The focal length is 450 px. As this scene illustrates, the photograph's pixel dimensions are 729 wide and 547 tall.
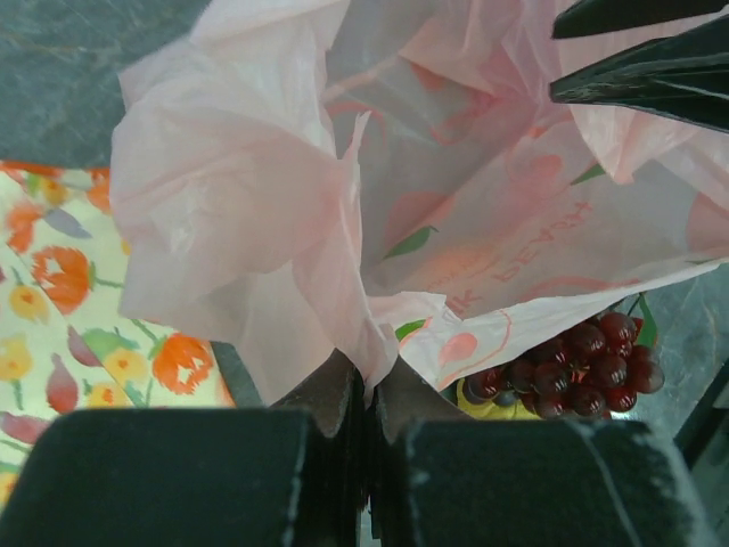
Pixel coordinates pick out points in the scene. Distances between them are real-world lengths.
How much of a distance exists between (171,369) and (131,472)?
30.0 cm

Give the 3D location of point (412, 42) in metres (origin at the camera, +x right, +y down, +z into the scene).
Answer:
(0.038, -0.210, 0.401)

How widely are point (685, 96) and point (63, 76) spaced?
1.284 feet

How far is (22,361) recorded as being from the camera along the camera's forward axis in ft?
0.892

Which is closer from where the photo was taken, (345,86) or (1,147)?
(1,147)

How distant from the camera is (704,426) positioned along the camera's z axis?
1.588ft

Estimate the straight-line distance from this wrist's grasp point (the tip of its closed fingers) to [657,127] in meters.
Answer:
0.176

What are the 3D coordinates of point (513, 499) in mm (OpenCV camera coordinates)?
(10, 15, 30)

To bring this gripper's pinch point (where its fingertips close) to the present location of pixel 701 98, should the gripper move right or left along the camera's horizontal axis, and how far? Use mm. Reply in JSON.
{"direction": "right", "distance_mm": 126}

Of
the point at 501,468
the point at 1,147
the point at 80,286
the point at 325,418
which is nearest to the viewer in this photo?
the point at 501,468

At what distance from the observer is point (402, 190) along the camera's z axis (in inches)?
15.60

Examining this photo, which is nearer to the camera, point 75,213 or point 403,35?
point 75,213

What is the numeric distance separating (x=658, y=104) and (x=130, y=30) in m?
0.370

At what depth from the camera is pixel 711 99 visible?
163 millimetres

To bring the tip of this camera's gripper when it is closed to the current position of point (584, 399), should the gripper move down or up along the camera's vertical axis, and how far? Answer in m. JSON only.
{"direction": "down", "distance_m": 0.053}

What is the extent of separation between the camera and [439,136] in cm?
40.2

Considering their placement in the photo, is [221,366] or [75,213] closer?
[75,213]

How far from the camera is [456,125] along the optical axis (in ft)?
1.309

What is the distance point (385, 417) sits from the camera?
0.075 metres

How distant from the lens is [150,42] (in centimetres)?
35.0

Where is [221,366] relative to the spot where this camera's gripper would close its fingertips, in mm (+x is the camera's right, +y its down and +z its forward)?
(-111, 50, 188)

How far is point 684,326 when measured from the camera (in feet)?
1.586

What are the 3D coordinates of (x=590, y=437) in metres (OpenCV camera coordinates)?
(0.016, 0.012, 0.033)

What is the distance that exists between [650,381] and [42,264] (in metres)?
0.381

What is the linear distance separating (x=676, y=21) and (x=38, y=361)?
1.232ft

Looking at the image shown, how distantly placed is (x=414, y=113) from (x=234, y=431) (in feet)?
1.344

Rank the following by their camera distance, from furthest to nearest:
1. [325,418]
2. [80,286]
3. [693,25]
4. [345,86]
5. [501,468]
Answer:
[345,86]
[80,286]
[693,25]
[325,418]
[501,468]
